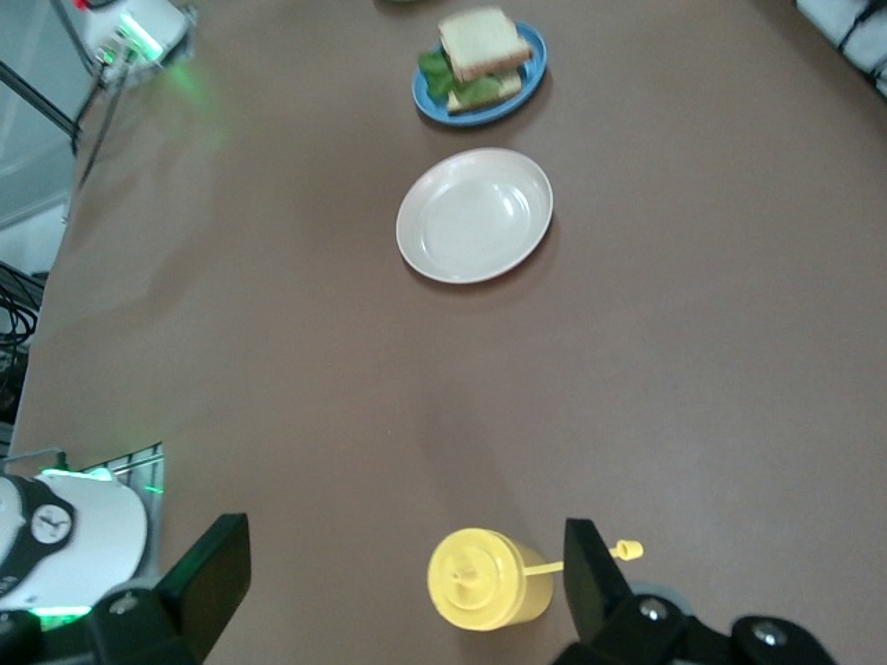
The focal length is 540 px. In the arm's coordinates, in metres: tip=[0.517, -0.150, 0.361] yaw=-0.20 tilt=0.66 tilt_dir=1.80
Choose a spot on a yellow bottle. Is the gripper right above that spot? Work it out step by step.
Yellow bottle: at (485, 578)
Where the gripper would land: (527, 568)
Gap right in the picture ≈ -0.025 m
Gap up in the picture ≈ -0.005 m
Picture right, in the arm's axes = (cos(yaw), sin(yaw)) = (cos(-0.20), sin(-0.20)) = (0.980, -0.199)
Picture up, in the arm's axes = (-sin(yaw), cos(yaw)) = (0.199, 0.980)
Move = gap right * picture right + gap up * picture up = -0.025 * (0.980, -0.199) + (-0.005) * (0.199, 0.980) = (-0.025, 0.000) m
Target = tip + move = (0.517, -0.150) + (-0.025, 0.000) = (0.492, -0.150) m
Length of the move = sqrt((-0.025)^2 + 0.000^2) = 0.025 m
Lined up (within 0.02 m)? 0.025 >= 0.02, so no
